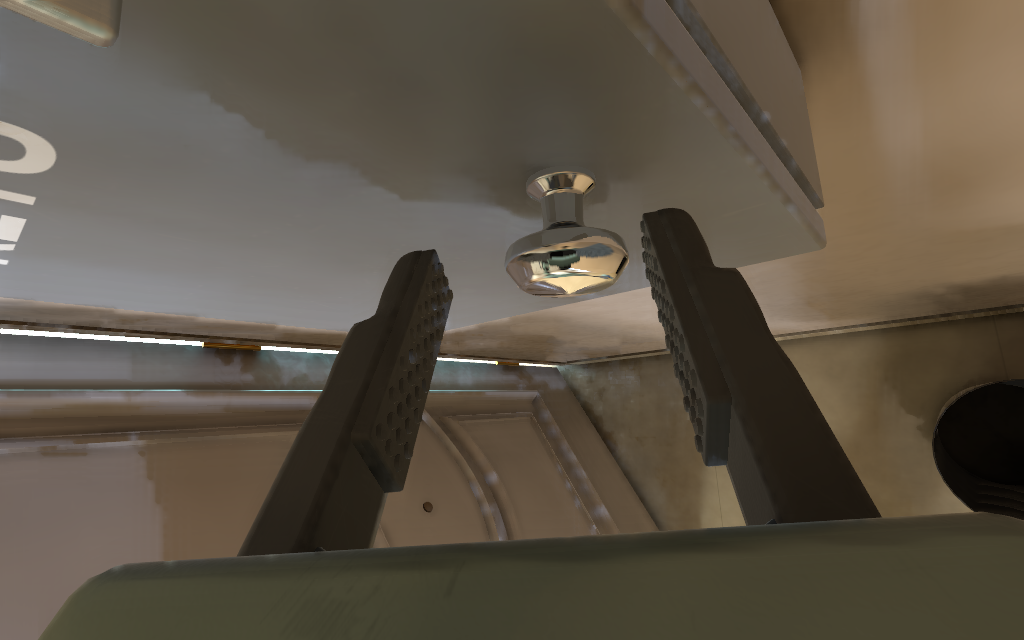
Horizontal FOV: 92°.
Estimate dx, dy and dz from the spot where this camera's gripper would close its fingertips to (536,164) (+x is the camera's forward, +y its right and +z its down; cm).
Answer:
(-0.2, -0.1, -2.0)

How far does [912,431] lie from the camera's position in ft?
3.54

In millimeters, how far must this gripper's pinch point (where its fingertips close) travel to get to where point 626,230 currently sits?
63

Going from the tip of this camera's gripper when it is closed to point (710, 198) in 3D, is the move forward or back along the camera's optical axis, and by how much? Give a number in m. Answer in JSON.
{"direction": "forward", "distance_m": 0.026}

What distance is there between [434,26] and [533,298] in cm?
20.8

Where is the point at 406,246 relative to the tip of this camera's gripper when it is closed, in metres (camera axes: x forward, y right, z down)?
(0.056, -0.048, -0.007)

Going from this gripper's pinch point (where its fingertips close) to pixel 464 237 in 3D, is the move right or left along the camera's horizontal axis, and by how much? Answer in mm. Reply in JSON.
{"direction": "left", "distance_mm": 25}

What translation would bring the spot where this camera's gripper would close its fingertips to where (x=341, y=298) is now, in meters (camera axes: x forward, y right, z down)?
(0.131, -0.099, 0.010)

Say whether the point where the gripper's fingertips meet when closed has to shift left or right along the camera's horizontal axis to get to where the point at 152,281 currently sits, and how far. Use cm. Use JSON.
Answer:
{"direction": "left", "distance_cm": 16.6}

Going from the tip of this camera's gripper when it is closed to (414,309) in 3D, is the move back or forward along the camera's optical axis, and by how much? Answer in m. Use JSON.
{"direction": "back", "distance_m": 0.028}

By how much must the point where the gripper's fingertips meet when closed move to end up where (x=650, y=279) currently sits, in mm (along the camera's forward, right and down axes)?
(-19, 24, 12)

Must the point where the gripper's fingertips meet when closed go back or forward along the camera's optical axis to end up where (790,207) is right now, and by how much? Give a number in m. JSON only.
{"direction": "forward", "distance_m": 0.038}

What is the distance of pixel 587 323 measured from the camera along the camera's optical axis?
921 mm

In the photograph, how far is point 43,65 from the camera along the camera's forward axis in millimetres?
88

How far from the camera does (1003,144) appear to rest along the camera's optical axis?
1.060 ft

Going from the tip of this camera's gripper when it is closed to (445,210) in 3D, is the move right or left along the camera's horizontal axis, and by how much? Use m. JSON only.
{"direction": "left", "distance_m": 0.029}

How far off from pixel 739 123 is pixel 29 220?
207mm

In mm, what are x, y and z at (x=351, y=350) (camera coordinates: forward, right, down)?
(96, -31, 6)

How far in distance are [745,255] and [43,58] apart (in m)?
0.23

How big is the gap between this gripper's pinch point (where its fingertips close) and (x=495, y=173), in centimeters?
2.2
